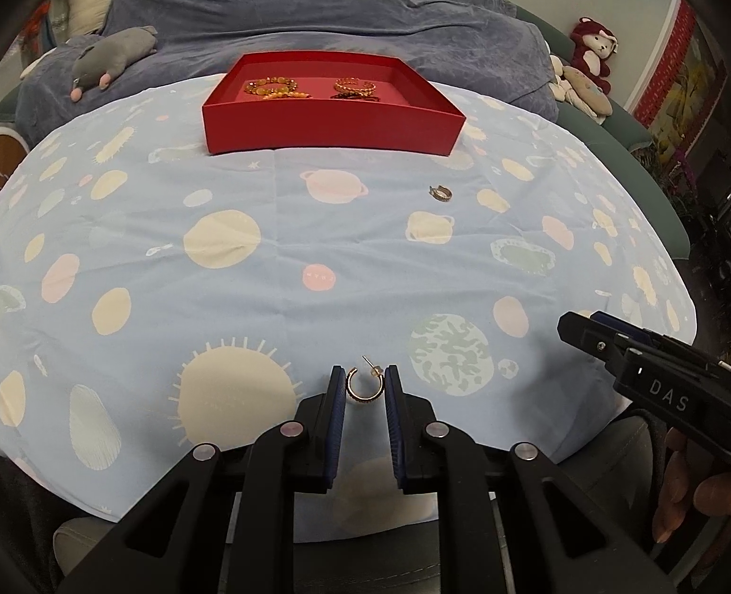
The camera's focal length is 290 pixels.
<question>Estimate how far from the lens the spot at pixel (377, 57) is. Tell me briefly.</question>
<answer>About 0.336 m.</answer>
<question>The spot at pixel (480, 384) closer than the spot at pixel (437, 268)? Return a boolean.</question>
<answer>True</answer>
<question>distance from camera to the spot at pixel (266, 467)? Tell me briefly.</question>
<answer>0.061 m, roughly.</answer>
